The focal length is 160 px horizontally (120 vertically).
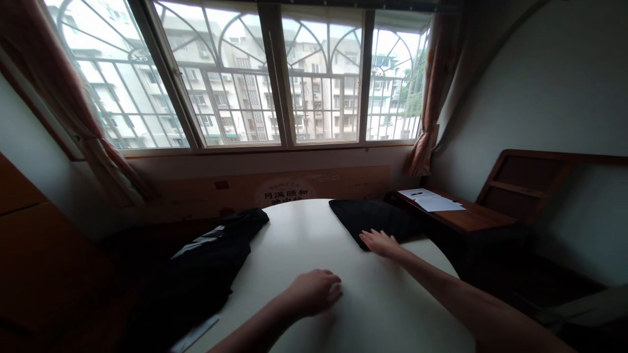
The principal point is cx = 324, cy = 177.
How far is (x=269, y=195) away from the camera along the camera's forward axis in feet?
5.197

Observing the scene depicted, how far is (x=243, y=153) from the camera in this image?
1.387 meters

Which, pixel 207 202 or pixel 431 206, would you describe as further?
pixel 207 202

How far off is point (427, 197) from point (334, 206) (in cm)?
111.5

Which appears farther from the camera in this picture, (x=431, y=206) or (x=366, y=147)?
(x=366, y=147)

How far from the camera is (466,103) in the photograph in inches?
51.99

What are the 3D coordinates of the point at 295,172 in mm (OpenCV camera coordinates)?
(-285, -67, 1519)

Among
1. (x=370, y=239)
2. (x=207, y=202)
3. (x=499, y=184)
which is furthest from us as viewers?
(x=207, y=202)

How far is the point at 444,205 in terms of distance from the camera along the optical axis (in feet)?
4.098

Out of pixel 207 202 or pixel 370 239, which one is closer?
pixel 370 239

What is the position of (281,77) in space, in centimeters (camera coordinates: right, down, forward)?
(-33.8, -101.7, 120.1)

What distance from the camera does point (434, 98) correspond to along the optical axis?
4.654ft

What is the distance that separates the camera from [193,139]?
123.1 centimetres

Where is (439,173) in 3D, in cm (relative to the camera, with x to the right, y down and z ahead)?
(119.2, -5.3, 162.9)

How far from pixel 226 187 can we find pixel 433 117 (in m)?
2.139

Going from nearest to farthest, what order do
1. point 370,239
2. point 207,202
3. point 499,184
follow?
point 370,239 < point 499,184 < point 207,202

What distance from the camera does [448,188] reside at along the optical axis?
1.533 meters

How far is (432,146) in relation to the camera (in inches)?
63.58

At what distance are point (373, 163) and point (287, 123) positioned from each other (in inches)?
40.04

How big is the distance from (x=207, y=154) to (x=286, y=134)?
0.686 m

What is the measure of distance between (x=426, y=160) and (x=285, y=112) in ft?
4.998

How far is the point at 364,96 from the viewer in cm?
138.1

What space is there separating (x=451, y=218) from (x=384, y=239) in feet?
3.031
